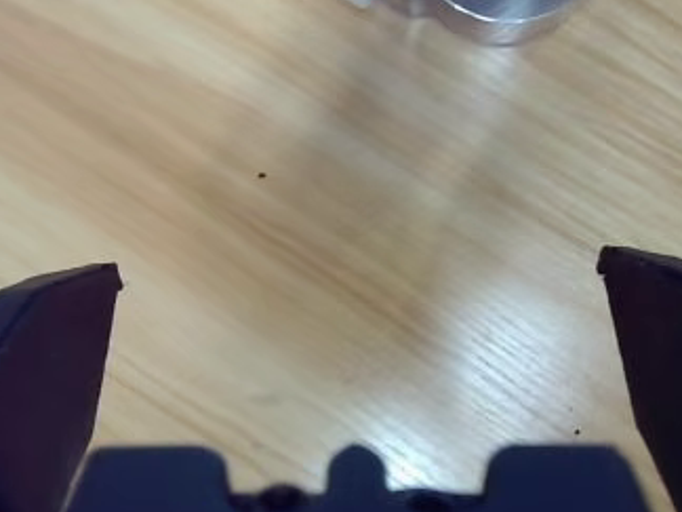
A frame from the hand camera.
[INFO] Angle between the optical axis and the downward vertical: 8 degrees
